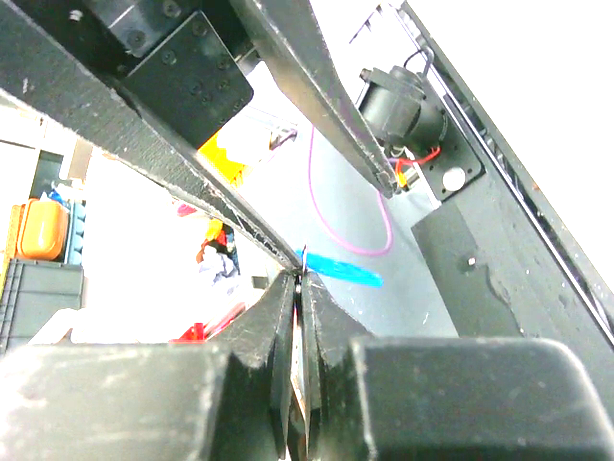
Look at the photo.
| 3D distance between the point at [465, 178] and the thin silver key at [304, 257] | 38 centimeters |
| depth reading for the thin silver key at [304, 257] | 15 centimeters |
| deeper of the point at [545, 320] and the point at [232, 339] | the point at [545, 320] |
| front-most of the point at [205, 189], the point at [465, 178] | the point at [205, 189] |
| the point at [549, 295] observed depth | 37 centimeters |
